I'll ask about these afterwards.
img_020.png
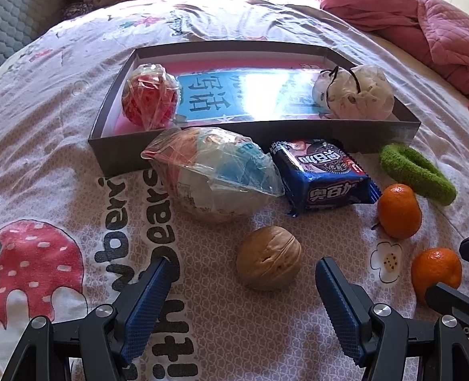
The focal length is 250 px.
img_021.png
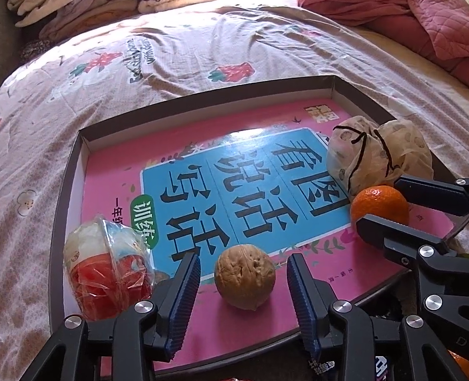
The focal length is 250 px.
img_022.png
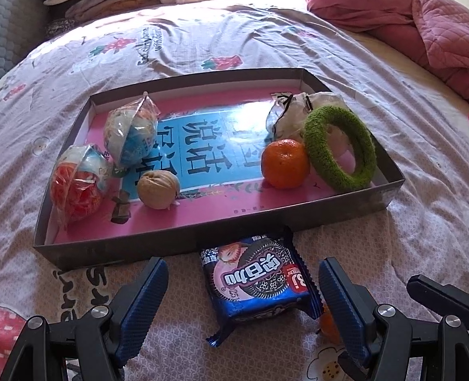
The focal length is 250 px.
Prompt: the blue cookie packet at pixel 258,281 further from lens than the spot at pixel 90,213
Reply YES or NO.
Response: NO

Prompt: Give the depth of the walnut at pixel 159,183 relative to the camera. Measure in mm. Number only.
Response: 174

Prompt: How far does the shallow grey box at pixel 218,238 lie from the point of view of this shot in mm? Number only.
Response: 159

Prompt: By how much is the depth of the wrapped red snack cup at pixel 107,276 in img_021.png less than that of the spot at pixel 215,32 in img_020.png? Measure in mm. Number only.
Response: 325

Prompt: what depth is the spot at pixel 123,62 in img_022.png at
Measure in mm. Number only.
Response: 390

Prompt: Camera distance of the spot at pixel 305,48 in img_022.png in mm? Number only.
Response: 436

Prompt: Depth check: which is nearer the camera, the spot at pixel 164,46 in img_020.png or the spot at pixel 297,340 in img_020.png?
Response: spot at pixel 297,340 in img_020.png

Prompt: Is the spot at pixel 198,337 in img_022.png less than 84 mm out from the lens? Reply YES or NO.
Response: NO

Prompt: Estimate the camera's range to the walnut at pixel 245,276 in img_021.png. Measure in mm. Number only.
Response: 113

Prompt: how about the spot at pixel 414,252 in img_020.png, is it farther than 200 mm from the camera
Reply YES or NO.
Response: NO

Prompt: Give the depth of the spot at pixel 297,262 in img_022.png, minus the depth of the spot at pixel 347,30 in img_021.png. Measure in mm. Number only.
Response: -317

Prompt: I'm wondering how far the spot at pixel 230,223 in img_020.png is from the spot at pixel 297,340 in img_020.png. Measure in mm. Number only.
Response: 78

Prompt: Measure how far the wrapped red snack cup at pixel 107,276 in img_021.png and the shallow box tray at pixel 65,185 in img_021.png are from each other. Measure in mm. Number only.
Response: 116

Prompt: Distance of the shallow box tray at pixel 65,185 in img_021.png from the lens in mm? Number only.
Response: 169

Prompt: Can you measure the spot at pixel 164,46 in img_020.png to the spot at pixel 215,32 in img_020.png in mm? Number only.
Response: 176

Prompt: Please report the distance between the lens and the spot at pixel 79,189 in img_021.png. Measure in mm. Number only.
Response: 189

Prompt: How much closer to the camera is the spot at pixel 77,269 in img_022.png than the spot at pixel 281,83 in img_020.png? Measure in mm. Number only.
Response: 123

